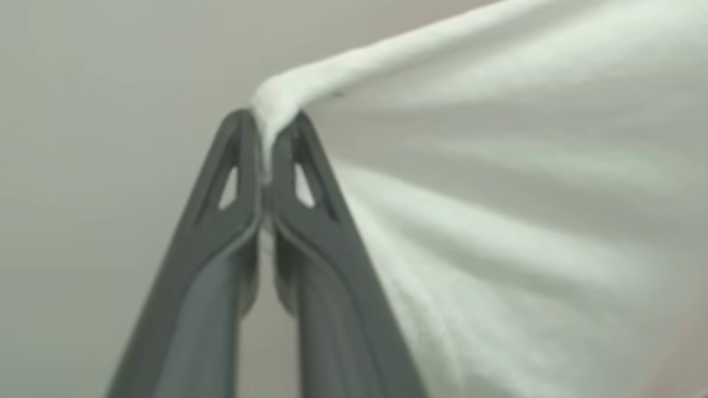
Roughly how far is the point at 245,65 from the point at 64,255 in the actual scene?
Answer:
13.9 centimetres
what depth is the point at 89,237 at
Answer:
31.1 centimetres
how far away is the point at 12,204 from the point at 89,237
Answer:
4.3 centimetres
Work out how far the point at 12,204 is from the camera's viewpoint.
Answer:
29.3 centimetres
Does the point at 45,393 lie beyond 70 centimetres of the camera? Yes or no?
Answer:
no
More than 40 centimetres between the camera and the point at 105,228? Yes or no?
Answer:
no
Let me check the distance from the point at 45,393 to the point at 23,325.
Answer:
4.8 centimetres
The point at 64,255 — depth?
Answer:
31.2 centimetres
